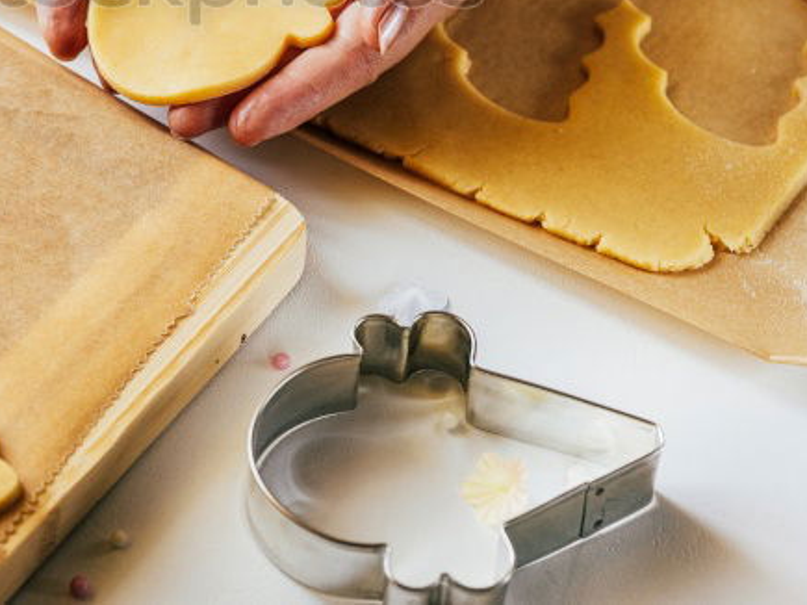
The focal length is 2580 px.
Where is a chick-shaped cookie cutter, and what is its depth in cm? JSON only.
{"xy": [485, 412], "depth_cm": 59.8}
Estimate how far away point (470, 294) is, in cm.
63.6
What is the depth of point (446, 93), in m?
0.674
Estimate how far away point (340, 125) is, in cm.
66.7
